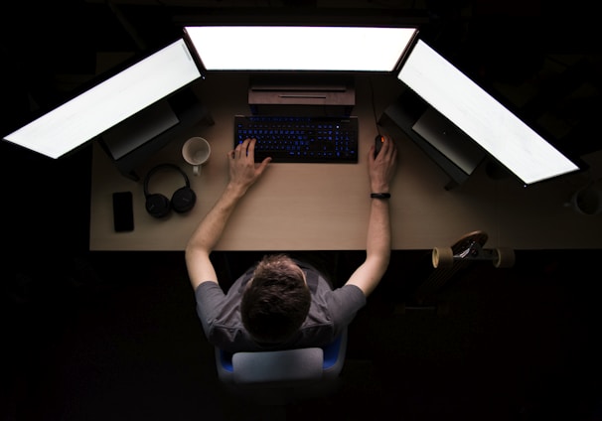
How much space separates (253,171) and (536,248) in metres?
1.00

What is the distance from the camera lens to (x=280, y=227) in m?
1.34

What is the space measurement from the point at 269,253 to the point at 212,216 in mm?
359

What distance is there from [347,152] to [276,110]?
29cm

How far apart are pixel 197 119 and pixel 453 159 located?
857mm

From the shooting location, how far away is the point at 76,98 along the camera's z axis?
106 centimetres

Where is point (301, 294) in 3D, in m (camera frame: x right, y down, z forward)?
(0.00, 0.22, 1.02)

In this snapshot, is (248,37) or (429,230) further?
(429,230)

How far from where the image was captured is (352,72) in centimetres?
125

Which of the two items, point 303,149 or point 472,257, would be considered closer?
point 472,257

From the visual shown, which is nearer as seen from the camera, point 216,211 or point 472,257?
point 472,257

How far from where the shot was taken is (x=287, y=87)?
1.31 m

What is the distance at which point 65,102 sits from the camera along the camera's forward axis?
3.42ft

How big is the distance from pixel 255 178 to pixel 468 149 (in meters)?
0.70

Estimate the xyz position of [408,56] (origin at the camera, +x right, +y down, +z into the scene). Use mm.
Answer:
(307, -441, 1132)

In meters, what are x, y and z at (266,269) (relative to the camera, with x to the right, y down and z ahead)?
(-0.09, 0.16, 1.05)

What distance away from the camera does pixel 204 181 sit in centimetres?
137

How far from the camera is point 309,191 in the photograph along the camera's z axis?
1.36m

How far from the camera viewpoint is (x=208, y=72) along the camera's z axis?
1268mm

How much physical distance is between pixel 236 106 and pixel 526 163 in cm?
95

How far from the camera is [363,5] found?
136 cm
